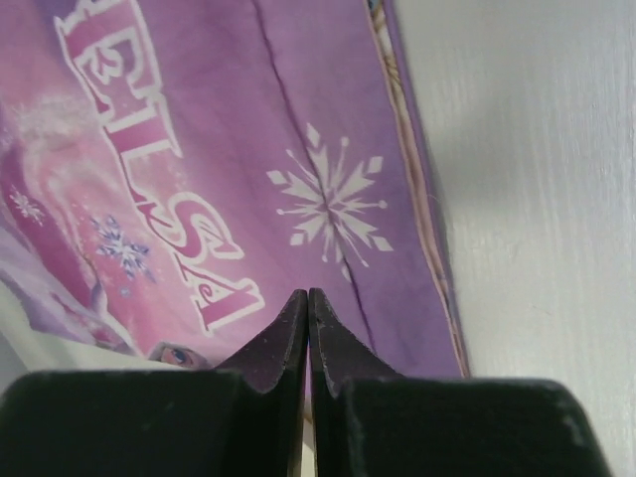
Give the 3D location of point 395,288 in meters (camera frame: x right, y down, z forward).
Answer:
(0.038, 0.023, 0.190)

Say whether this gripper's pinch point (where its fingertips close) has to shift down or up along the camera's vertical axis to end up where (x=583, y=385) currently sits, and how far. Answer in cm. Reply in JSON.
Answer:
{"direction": "down", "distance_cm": 4.4}

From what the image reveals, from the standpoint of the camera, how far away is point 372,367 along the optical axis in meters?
0.08

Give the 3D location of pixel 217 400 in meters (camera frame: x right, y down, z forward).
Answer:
(-0.009, 0.013, 0.033)

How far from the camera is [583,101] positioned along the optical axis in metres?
0.12

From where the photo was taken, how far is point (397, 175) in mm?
165

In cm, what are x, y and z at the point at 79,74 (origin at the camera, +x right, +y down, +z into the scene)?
(-14.6, -10.3, 23.6)

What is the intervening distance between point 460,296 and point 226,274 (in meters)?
0.15

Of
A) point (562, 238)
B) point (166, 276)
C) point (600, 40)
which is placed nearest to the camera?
point (600, 40)

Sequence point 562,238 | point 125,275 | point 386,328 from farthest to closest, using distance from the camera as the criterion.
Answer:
point 125,275, point 386,328, point 562,238

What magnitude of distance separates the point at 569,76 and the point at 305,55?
0.10 metres

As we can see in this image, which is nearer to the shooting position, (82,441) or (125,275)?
(82,441)

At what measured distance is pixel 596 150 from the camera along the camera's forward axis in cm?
13.0

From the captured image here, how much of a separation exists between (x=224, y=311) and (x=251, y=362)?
0.694 feet

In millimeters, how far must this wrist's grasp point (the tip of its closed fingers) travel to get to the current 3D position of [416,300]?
66

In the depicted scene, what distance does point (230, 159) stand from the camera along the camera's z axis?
206 millimetres

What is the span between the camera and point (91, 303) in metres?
0.40

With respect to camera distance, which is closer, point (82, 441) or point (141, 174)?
point (82, 441)

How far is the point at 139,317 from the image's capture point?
0.35 metres

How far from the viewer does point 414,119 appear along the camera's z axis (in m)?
0.15

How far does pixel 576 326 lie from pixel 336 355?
13.0 centimetres

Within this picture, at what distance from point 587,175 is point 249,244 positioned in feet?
0.55

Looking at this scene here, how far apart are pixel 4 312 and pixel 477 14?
0.74 meters

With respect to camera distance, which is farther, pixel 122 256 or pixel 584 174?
pixel 122 256

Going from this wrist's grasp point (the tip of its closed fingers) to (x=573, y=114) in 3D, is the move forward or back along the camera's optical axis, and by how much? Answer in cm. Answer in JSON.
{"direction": "back", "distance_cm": 2.1}

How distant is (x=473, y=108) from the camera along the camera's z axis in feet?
0.47

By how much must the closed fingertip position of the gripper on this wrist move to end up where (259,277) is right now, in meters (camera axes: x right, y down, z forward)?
(-0.033, 0.002, 0.095)
